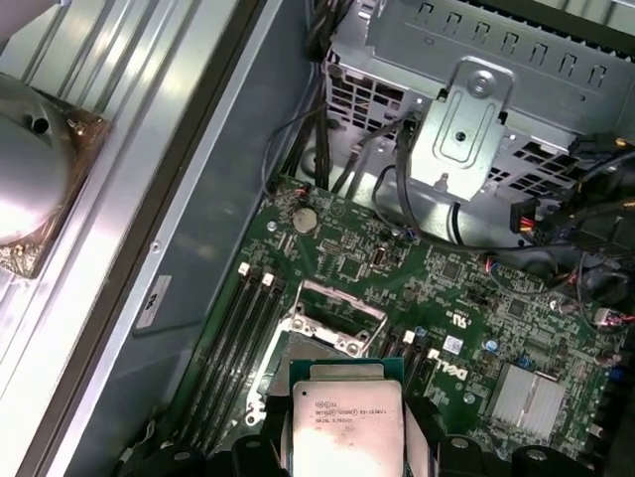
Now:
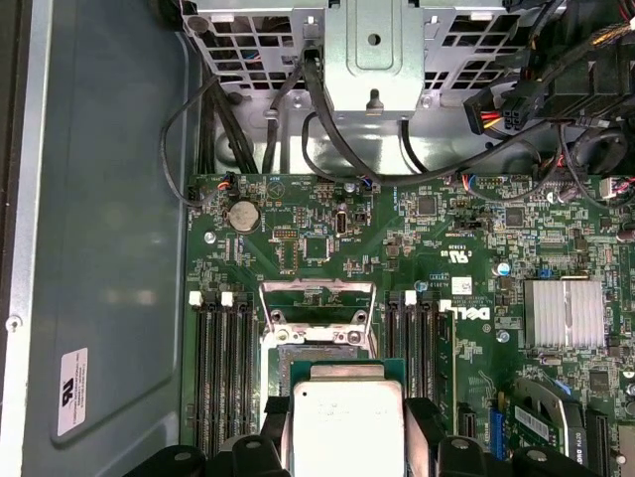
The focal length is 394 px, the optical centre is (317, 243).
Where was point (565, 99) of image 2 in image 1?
[588, 236]
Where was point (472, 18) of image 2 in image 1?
[541, 148]
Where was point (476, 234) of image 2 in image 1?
[481, 309]
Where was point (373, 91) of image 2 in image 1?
[444, 174]
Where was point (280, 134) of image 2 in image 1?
[357, 166]
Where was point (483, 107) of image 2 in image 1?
[525, 214]
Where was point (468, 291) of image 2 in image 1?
[456, 351]
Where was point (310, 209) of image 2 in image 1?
[357, 235]
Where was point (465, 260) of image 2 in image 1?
[464, 326]
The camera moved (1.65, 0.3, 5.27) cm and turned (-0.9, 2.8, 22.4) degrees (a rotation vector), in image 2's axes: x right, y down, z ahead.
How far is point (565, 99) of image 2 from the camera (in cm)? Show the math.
Match in image 1: (588, 236)
Lens distortion: small
With the camera's turn undone = (588, 236) rotated by (0.9, -2.8, -22.4) degrees = (538, 134)
Disparity in y = 134 − 99 = 35 px
Pixels from centre = 134 − 243 = -109 px
Depth = (focal length × move down − pixels from centre × move ahead) / disparity = (394 × 0.3 − (-109) × 5.27) / 35 = (118.2 − (-574.43)) / 35 = 692.63 / 35 = 19.8 cm
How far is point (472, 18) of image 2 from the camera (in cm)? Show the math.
Match in image 1: (541, 148)
Lens distortion: small
With the camera's turn undone = (541, 148) rotated by (0.9, -2.8, -22.4) degrees = (465, 71)
Disparity in y = 71 − 18 = 53 px
Pixels from centre = 71 − 243 = -172 px
Depth = (focal length × move down − pixels from centre × move ahead) / disparity = (394 × 0.3 − (-172) × 5.27) / 53 = (118.2 − (-906.44)) / 53 = 1024.64 / 53 = 19.3 cm
